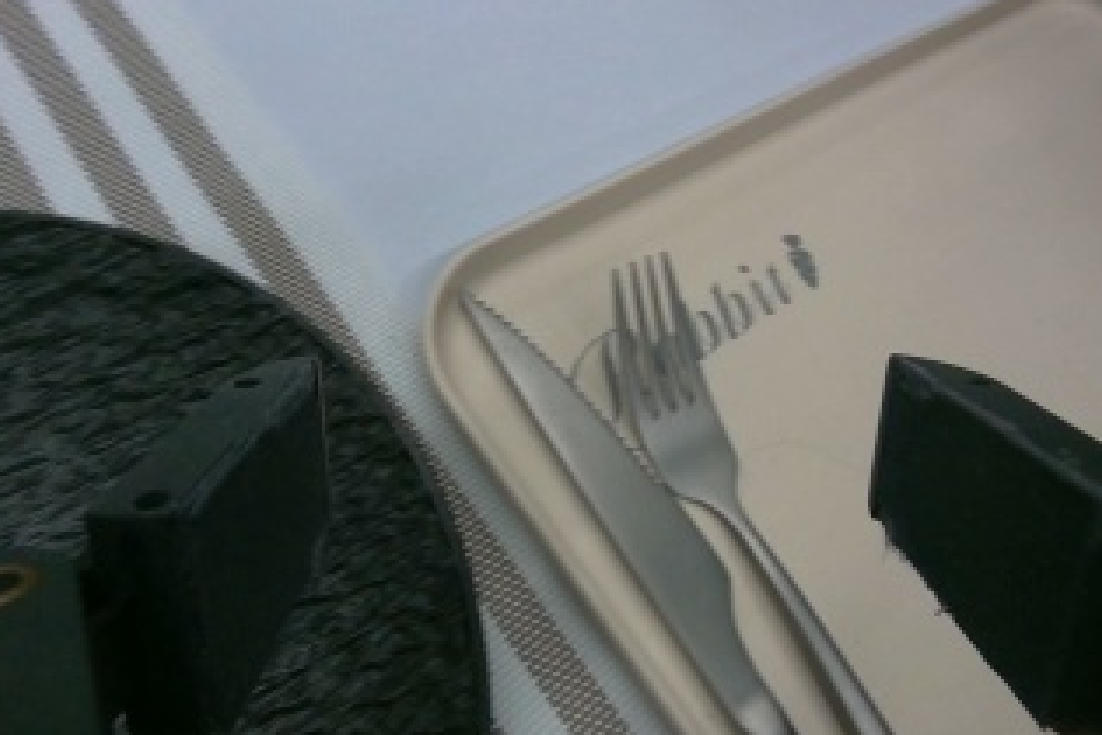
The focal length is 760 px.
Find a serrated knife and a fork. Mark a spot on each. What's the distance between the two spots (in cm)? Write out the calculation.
Serrated knife: at (669, 554), depth ≈ 18.7 cm
Fork: at (659, 379), depth ≈ 20.9 cm
Offset in the image plane ≈ 4.2 cm
Depth offset = 20.9 - 18.7 = 2.2 cm
Total distance = √(offset in the image plane² + depth offset²) = √(4.2² + 2.2²) = 4.7 cm
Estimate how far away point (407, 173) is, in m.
0.229
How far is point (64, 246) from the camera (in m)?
0.168
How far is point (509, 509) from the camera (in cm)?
18.4
